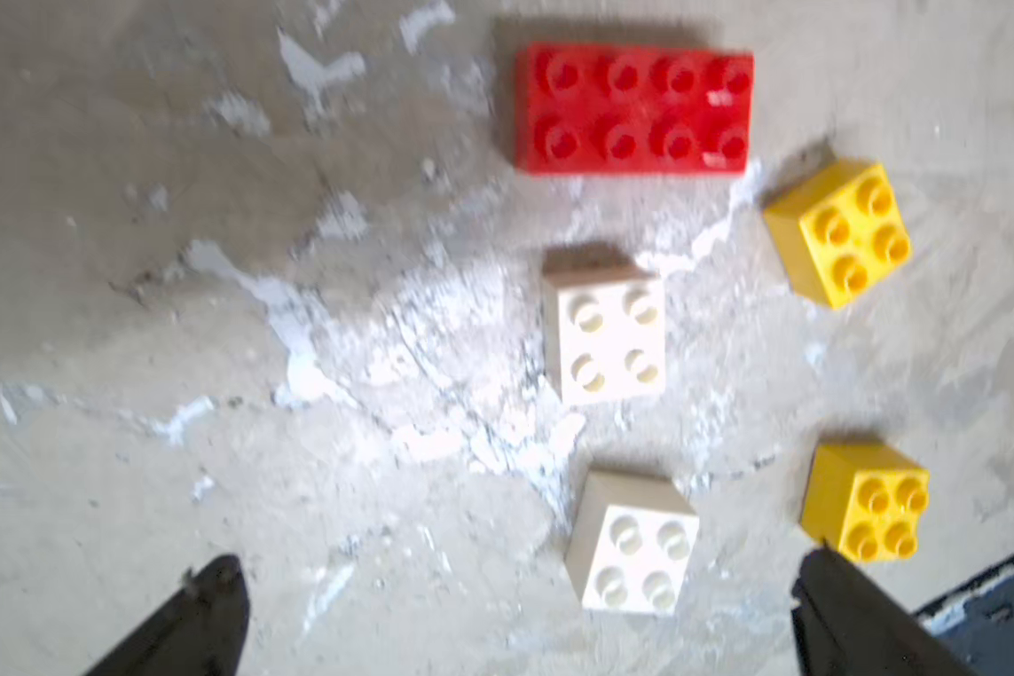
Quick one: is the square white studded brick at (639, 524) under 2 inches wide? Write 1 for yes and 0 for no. 1
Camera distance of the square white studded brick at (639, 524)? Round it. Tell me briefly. Somewhere near 7 inches.
